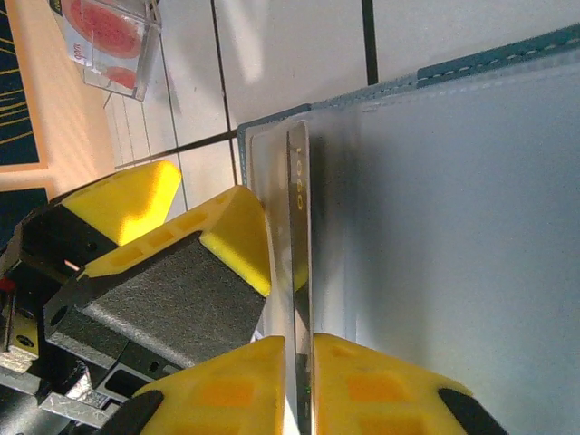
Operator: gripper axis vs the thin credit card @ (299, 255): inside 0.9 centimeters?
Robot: No
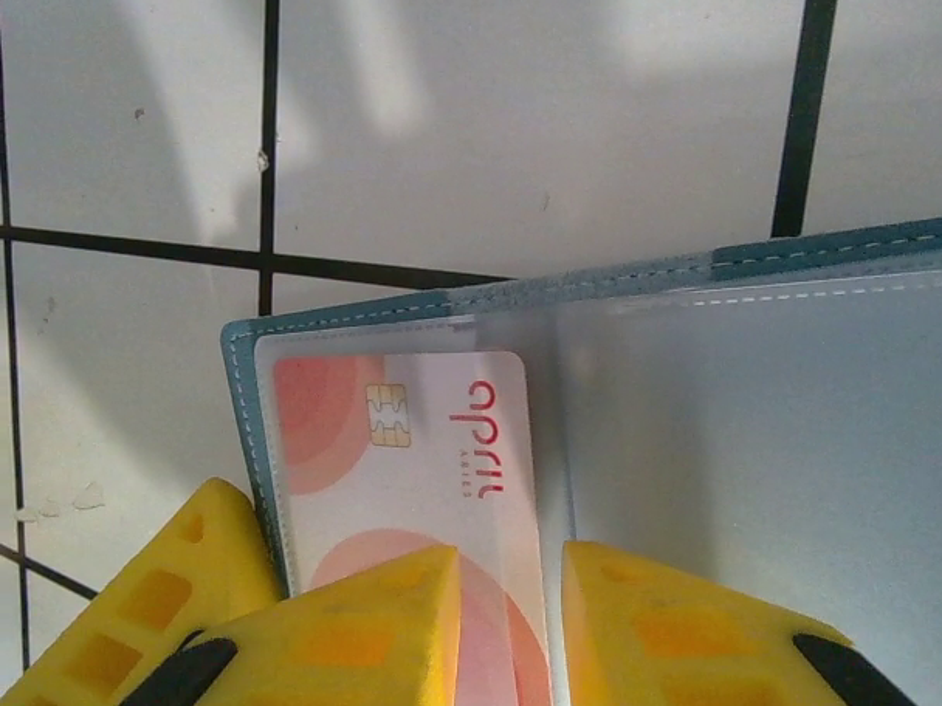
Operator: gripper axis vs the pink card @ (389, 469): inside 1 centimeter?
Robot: No
